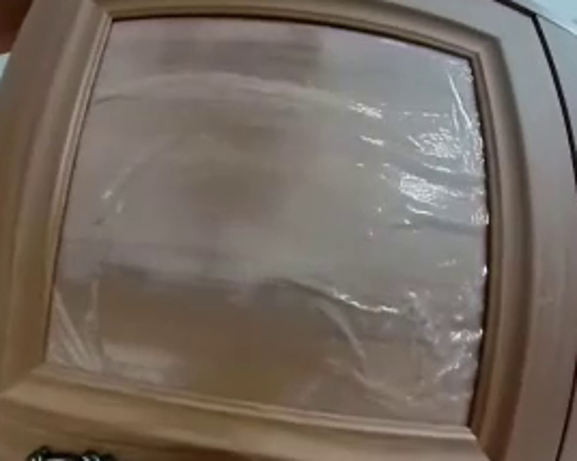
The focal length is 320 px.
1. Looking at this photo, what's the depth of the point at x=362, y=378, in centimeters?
10.8
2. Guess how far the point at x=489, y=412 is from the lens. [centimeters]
10.5
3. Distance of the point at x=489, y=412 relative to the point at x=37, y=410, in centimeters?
16.9
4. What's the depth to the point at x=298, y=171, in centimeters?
12.6
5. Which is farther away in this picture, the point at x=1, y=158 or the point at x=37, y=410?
point at x=1, y=158
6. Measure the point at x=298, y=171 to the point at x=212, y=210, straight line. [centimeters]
3.5
